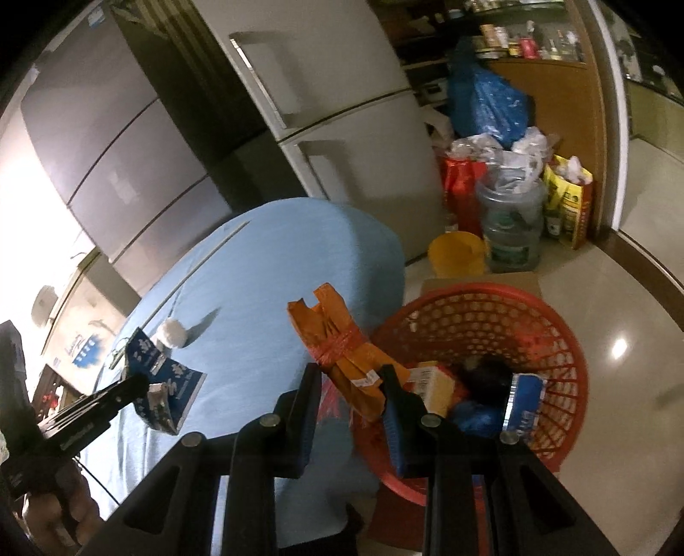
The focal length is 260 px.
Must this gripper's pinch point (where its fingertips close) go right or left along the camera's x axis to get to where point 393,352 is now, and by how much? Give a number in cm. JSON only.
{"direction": "right", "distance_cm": 5.5}

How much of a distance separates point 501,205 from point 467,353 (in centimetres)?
64.9

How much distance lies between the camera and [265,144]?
3.980ft

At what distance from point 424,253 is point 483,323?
0.897 m

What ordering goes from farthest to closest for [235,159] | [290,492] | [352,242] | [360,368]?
[235,159] > [352,242] > [290,492] > [360,368]

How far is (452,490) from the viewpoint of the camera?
0.049m

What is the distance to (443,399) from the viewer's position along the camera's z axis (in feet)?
0.915

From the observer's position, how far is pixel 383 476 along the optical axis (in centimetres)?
18.9

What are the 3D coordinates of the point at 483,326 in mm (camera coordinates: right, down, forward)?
(176, 33, 305)

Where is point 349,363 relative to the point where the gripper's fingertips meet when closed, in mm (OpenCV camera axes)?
(1, -7, -9)

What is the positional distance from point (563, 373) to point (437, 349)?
17.2 cm

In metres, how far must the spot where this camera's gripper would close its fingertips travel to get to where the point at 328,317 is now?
0.030

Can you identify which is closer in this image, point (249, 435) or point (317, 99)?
point (249, 435)

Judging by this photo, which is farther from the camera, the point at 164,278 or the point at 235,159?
the point at 235,159

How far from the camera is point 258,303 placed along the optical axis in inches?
13.90

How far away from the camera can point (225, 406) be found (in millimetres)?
250

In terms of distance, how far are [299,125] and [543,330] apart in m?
0.846

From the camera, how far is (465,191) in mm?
886

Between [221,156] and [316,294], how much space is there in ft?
4.011

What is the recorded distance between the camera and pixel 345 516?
0.243 meters

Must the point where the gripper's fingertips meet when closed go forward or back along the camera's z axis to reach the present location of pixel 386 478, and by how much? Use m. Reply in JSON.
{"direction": "forward", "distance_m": 0.058}

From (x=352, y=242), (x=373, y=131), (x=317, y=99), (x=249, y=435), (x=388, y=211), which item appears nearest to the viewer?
(x=249, y=435)

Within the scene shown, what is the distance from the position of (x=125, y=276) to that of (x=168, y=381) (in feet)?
3.120

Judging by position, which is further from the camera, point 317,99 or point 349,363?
point 317,99

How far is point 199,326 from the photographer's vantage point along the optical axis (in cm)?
39.0

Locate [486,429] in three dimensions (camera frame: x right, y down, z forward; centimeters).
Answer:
(14.2, 13.0, 21.6)

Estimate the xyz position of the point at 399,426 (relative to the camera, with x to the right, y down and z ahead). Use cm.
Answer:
(1.8, 4.2, 7.9)
